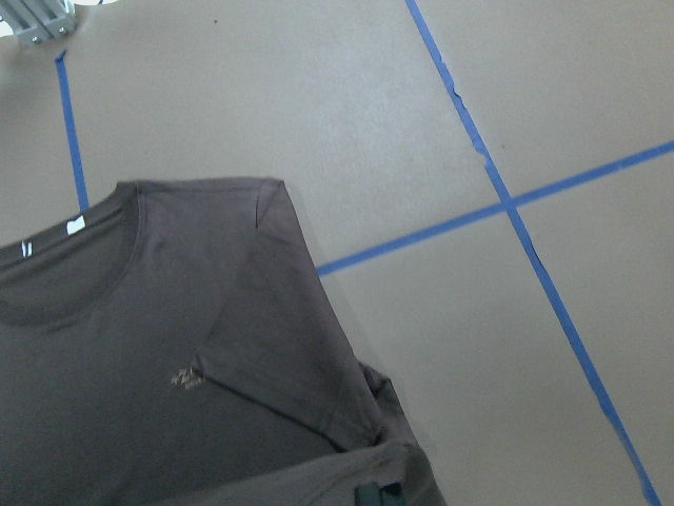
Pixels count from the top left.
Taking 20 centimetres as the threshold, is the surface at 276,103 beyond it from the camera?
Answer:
Yes
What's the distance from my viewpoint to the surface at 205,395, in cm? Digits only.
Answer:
42.7
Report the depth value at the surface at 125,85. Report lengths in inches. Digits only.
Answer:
21.4
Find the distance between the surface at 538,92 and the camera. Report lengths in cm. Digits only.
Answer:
49.4
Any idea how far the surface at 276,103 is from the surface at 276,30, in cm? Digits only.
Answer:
9.7
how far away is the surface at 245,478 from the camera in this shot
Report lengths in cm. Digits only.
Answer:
40.3
